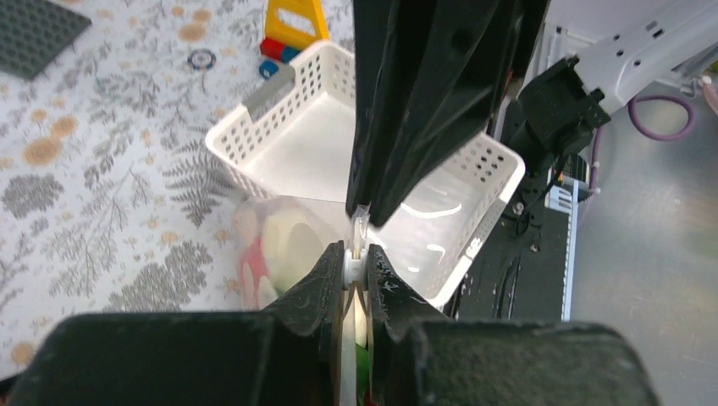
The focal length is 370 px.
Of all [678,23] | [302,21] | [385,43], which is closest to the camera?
[385,43]

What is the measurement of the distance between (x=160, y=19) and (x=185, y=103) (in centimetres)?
17.7

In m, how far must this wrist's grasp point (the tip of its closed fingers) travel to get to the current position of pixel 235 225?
0.314

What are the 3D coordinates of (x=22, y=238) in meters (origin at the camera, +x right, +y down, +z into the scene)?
(-0.373, 0.035, 0.397)

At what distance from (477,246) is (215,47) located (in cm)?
47.3

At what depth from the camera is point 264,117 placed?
43.6 centimetres

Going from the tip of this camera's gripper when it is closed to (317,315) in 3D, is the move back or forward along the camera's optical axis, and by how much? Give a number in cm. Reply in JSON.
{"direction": "back", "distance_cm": 7.2}

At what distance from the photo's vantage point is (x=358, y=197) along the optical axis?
5.99 inches

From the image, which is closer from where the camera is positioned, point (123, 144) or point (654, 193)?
point (123, 144)

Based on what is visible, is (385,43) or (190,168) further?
(190,168)

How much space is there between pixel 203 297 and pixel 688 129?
0.729 m

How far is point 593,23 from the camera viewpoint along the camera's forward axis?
621mm

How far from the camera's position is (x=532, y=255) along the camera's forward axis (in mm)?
446

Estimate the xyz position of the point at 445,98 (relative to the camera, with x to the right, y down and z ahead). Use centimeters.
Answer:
(3.0, -3.8, 12.9)

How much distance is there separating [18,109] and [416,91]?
22.69 inches

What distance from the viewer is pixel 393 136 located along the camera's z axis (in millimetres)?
143

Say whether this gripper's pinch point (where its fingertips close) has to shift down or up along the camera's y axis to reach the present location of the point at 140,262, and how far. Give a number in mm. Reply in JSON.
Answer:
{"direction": "down", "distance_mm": 43}

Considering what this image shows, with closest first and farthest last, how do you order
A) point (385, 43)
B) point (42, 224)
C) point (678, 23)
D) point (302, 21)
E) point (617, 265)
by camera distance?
point (385, 43)
point (678, 23)
point (42, 224)
point (617, 265)
point (302, 21)

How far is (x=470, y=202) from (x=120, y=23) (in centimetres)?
58.1

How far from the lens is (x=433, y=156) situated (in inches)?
6.22

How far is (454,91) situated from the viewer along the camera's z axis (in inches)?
5.61

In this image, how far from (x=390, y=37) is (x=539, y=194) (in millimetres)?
413

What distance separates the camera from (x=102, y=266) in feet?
1.289

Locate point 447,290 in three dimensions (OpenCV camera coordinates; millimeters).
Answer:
(80, 77, 334)

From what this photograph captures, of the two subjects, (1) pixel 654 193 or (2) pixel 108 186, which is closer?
(2) pixel 108 186

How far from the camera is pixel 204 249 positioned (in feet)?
1.355

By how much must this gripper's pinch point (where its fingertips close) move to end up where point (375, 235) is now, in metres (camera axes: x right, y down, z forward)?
(0.020, 0.016, 0.289)
